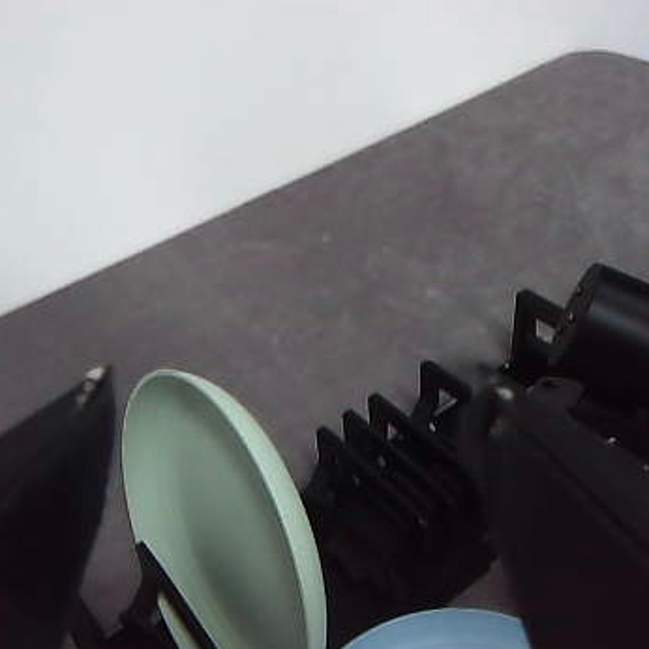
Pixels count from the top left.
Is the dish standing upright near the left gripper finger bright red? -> No, it's pale green.
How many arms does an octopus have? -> Eight
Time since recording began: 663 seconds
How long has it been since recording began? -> 663 seconds
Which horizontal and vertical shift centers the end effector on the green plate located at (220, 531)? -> Left 4.3 centimeters and down 28.1 centimeters.
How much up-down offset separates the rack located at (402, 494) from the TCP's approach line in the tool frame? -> Down 27.3 centimeters.
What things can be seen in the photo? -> Two dishes, a black rack, gripper fingers, a grey surface
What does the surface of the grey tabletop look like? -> It is dark grey with faint, cloudy lighter mottling.
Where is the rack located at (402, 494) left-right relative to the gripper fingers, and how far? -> Right 6.9 centimeters.
